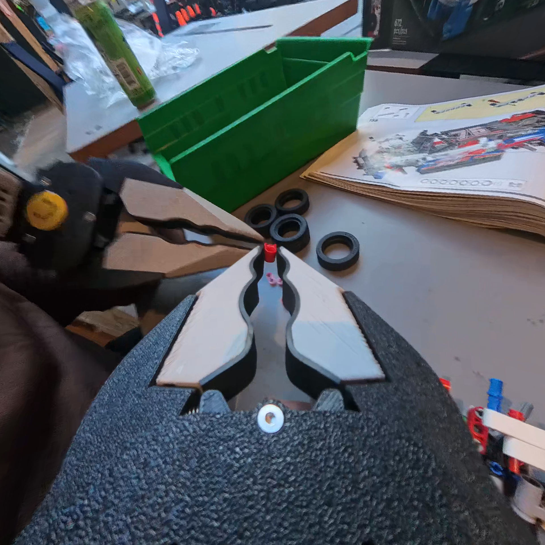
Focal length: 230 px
which is deeper point <540, 461> or the open instruction book seen at <442, 165>
=> the open instruction book seen at <442, 165>
which is deeper point <509, 461> or the green bin seen at <250, 141>
=> the green bin seen at <250, 141>
which is deeper point <114, 349> or point <329, 336>
=> point <114, 349>
How much is the distance from point <509, 461> to the open instruction book seen at <442, 165>?
=> 250 mm
What is the distance between point <540, 461> and point <114, 349>, measured point to point?
=> 496 mm
Judge whether point <374, 246> lies more than 140 mm away from the camera.
=> yes
Need depth of point <32, 446> from the camera.
=> 163 mm
Looking at this photo, what's the depth of point <352, 272>?
=> 227 mm
